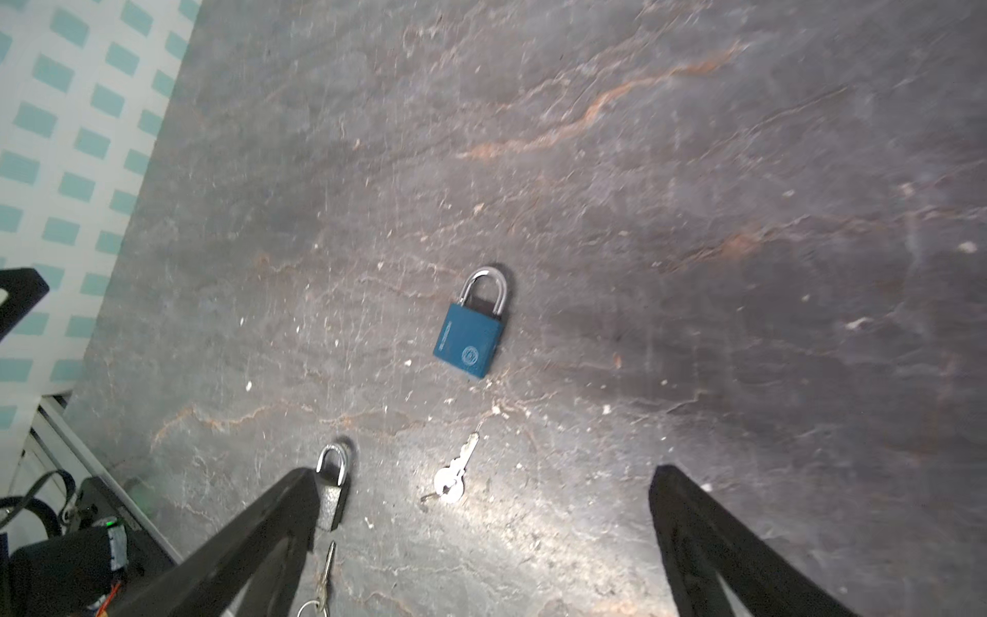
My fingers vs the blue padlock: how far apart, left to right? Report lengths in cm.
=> left 0.6 centimetres
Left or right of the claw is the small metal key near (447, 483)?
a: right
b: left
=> b
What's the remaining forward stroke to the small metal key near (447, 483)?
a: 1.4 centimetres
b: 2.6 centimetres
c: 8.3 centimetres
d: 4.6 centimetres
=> c
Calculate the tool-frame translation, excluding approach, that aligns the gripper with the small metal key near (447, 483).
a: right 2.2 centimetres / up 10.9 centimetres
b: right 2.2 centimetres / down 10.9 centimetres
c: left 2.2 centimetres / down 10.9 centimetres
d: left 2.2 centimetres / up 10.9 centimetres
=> c
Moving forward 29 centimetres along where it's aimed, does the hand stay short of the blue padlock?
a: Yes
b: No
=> b
